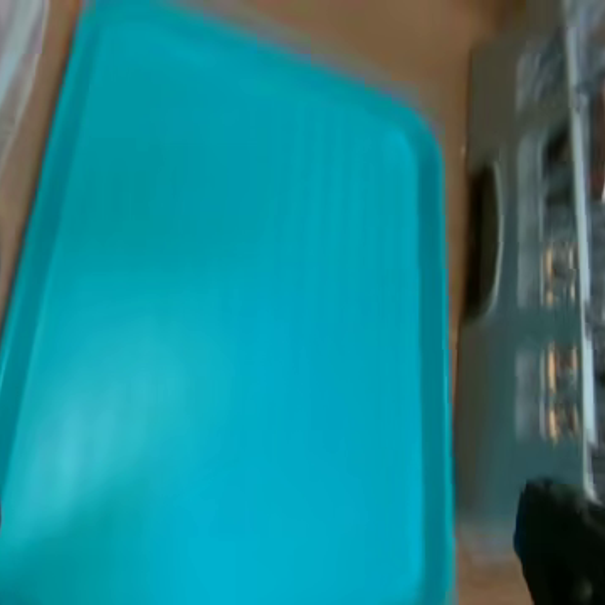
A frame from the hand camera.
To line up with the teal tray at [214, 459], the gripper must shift left.
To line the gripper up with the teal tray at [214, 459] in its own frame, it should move 2.6 centimeters to the left and 15.5 centimeters down.
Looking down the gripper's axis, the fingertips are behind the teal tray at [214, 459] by 18.1 centimeters.
